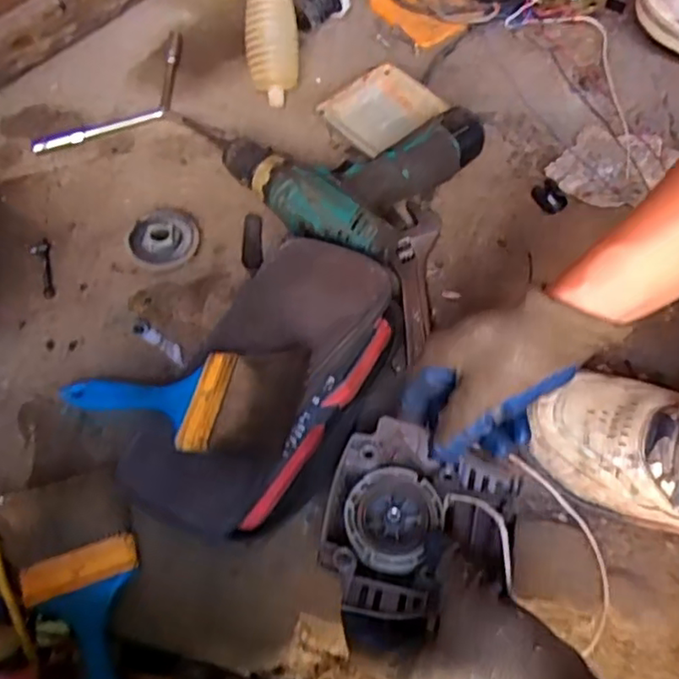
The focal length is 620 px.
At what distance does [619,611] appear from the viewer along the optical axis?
0.43 metres

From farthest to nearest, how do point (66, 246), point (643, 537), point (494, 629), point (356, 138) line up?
point (356, 138)
point (66, 246)
point (643, 537)
point (494, 629)

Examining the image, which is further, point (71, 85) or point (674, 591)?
point (71, 85)

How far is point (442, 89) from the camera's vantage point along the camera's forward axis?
2.260 feet

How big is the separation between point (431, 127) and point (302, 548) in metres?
0.39

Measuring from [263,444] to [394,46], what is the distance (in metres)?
0.53

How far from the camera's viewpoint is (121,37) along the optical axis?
718mm

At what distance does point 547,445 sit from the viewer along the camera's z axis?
1.507 feet

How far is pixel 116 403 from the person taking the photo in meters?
0.46

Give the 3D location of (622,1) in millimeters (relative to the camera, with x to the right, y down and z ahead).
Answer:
(346, -413, 759)

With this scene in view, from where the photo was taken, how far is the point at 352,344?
46.1 centimetres

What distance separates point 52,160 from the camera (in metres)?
0.61

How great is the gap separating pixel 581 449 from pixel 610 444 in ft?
0.06

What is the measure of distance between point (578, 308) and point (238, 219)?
1.141 ft

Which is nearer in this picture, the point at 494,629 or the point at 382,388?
the point at 494,629

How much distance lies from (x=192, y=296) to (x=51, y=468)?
0.18 metres

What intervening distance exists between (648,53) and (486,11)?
0.650 ft

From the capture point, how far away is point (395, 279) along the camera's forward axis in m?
0.55

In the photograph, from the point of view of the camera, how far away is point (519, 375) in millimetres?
353

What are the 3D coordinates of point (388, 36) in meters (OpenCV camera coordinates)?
(0.058, -0.354, 0.728)

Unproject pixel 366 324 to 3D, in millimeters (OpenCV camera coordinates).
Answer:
(20, -11, 461)

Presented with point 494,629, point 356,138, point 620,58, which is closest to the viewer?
point 494,629

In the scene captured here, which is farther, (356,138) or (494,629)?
(356,138)
